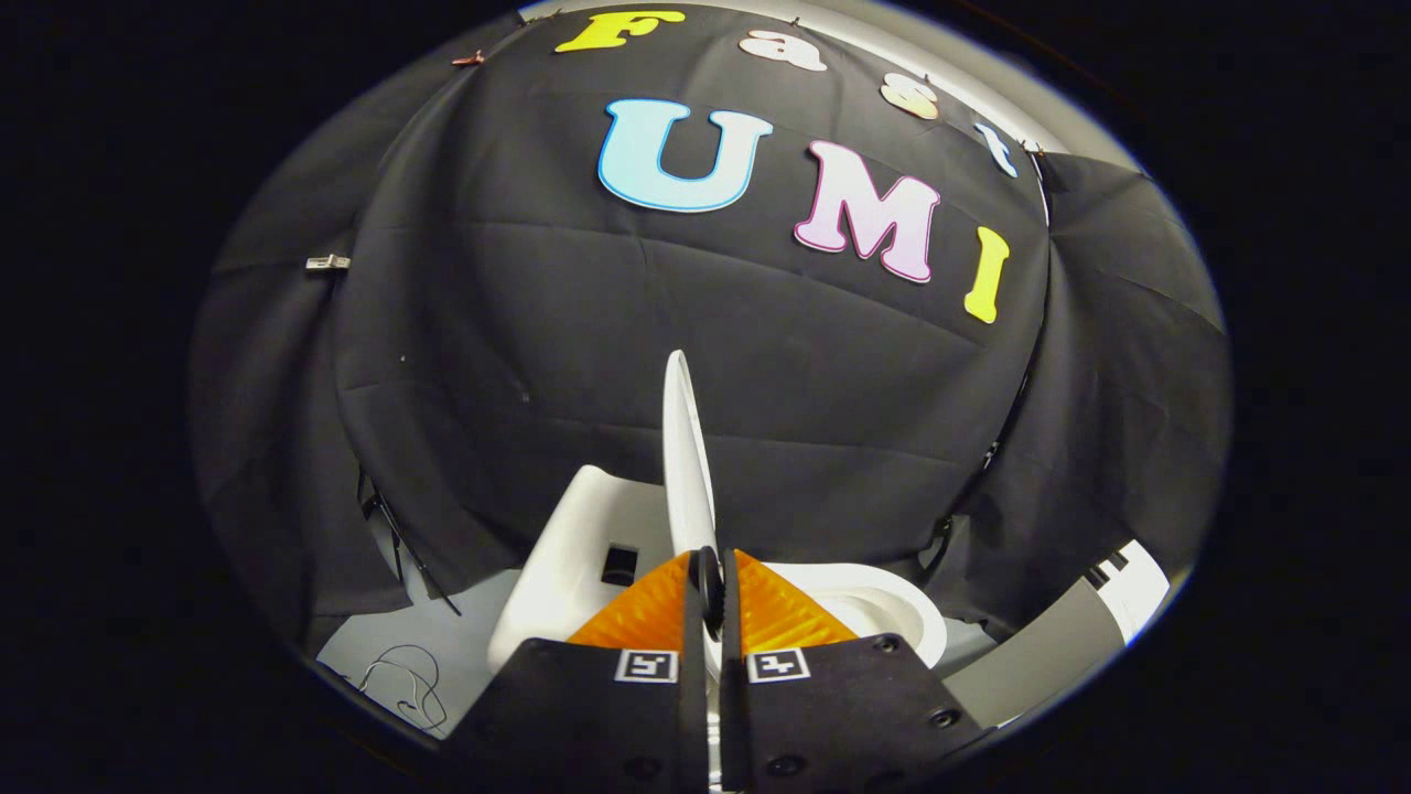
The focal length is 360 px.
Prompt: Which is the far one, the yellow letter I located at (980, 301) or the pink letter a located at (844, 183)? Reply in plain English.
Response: I think the yellow letter I.

